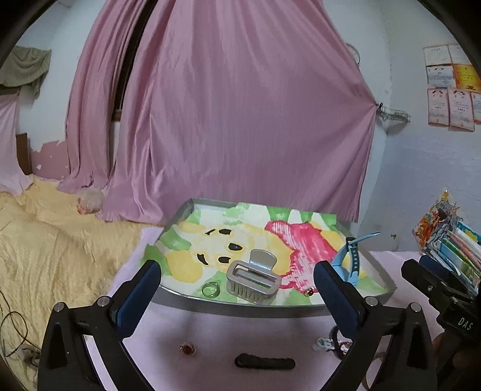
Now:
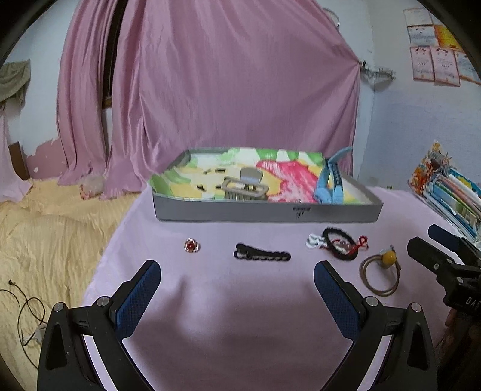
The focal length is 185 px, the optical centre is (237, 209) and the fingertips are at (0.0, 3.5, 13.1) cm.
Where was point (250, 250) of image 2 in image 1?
[253, 359]
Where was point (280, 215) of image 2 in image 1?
[289, 316]
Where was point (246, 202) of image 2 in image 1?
[255, 306]
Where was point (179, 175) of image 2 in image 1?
[178, 235]
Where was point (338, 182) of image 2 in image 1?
[356, 267]
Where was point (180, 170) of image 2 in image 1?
[180, 228]
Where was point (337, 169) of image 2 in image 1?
[357, 252]
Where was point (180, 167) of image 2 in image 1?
[180, 224]
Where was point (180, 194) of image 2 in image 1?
[178, 270]
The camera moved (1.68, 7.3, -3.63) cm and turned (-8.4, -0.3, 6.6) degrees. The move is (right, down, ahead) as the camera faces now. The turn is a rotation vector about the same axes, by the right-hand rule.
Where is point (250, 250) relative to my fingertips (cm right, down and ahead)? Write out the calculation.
In image 1: (253, 359)
Lens distortion: too large to triangulate
Depth by eye ≈ 17.9 cm
Right of the camera = (x - centre x) · depth / focal length = (250 - 237) · 17.9 / 185 = 1.3 cm
Down from the camera = (y - centre y) · depth / focal length = (250 - 209) · 17.9 / 185 = 4.0 cm
From the fingertips = (right, down, depth) - fingertips = (1.3, 4.0, 17.9) - (0.0, 3.5, 13.1) = (1.3, 0.5, 4.8) cm
If I closed now, would that point be between the fingertips? no
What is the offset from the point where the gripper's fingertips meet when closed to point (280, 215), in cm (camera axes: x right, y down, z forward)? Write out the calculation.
In image 1: (289, 316)
Lens distortion: too large to triangulate
Depth by eye ≈ 22.2 cm
Right of the camera = (x - centre x) · depth / focal length = (280 - 237) · 22.2 / 185 = 5.2 cm
Down from the camera = (y - centre y) · depth / focal length = (215 - 209) · 22.2 / 185 = 0.7 cm
From the fingertips = (right, down, depth) - fingertips = (5.2, 0.7, 22.2) - (0.0, 3.5, 13.1) = (5.2, -2.8, 9.1) cm
If I closed now, would that point be between the fingertips? no
